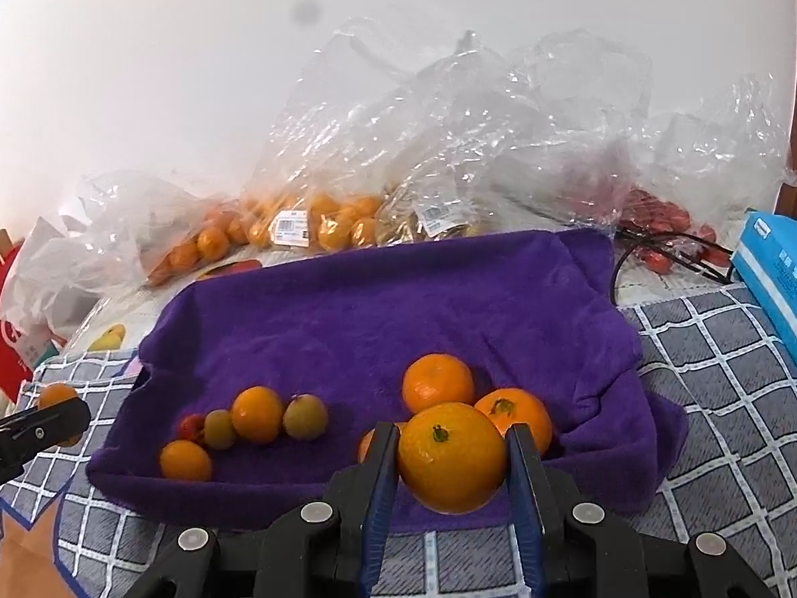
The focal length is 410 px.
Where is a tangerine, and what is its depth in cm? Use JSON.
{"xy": [450, 455], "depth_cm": 9.8}
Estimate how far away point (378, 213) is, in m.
0.390
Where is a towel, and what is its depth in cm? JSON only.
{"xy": [520, 305], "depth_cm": 30.5}
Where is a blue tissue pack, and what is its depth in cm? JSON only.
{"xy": [773, 259], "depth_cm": 24.3}
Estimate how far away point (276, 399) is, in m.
0.231
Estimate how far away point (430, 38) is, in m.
0.359
